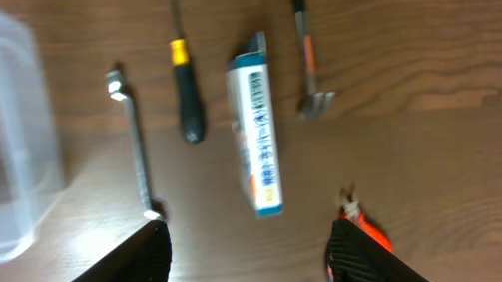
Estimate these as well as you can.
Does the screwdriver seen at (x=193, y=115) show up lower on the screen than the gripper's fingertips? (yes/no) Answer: no
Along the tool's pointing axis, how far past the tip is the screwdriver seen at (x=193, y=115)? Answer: ~21.0 cm
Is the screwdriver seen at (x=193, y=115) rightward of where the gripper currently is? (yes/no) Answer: no
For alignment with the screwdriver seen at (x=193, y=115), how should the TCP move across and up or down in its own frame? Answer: left by 5.0 cm, down by 4.5 cm
